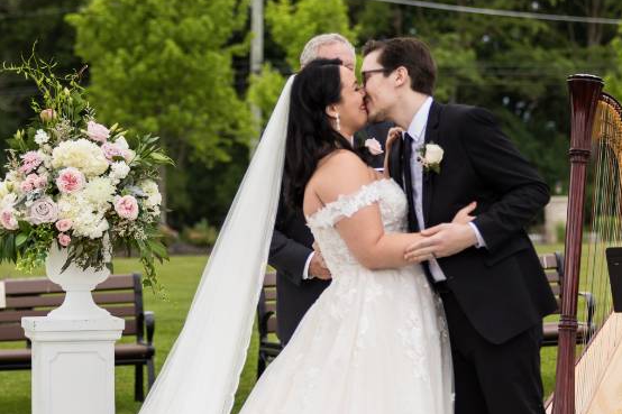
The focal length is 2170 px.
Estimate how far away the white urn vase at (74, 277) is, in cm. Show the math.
Edges: (64, 249), (64, 319)
Actual span ~ 32.2 cm
Apparent span = 319 - 249 = 70 px
Distance = focal length * actual span / apparent span = 2170 * 32.2 / 70 = 998.2 cm
